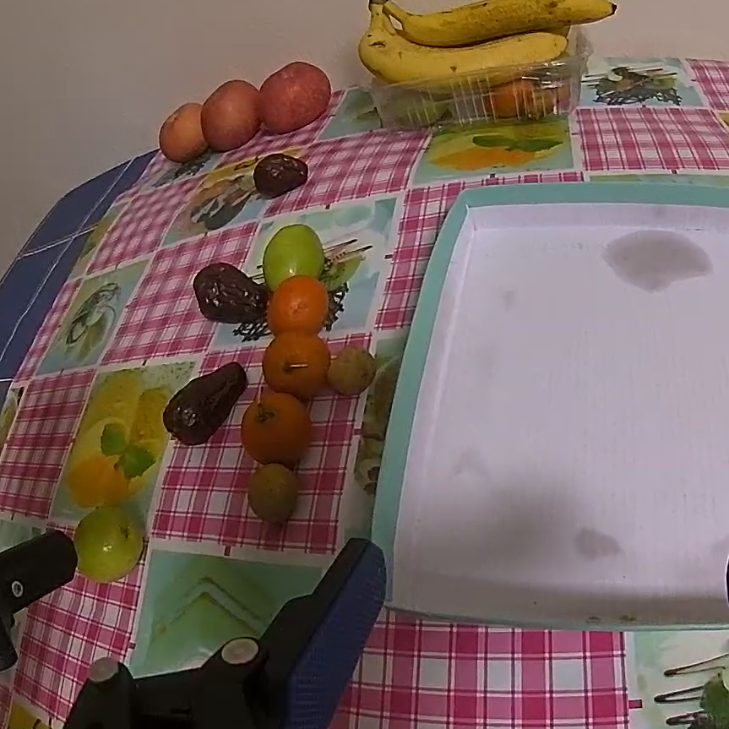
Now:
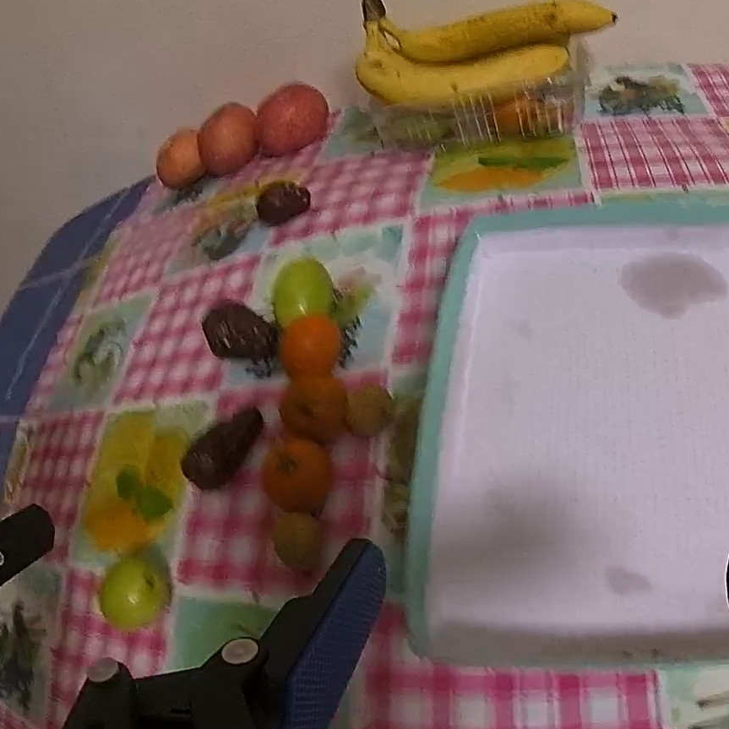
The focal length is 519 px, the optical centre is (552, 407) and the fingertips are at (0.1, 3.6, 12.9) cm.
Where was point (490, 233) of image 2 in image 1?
[479, 205]
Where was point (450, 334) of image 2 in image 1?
[434, 301]
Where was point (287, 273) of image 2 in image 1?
[280, 237]
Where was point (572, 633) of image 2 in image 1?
[539, 595]
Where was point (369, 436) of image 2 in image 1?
[350, 395]
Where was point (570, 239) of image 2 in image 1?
[558, 214]
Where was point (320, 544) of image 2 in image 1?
[295, 498]
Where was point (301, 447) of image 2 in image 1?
[281, 401]
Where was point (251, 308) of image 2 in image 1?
[242, 271]
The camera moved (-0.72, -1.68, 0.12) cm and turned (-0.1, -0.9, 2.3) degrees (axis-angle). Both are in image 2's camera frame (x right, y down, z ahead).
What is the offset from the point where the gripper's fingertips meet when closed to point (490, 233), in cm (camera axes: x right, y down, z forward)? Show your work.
Same point in image 1: (479, 205)
Lens distortion: too large to triangulate
Depth ≈ 28.4 cm
Right of the camera ≈ -3.6 cm
Down from the camera ≈ -10.0 cm
From the fingertips = (right, down, depth) − fingertips = (-3.6, -10.0, 28.4) − (0.1, 3.6, 12.9) = (-3.7, -13.6, 15.5) cm
Between the fingers? no
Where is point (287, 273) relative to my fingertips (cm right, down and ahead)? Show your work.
Same point in image 1: (280, 237)
Lens distortion: too large to triangulate
Depth ≈ 26.9 cm
Right of the camera ≈ -15.6 cm
Down from the camera ≈ -7.9 cm
From the fingertips = (right, down, depth) − fingertips = (-15.6, -7.9, 26.9) − (0.1, 3.6, 12.9) = (-15.7, -11.5, 14.0) cm
Between the fingers? no
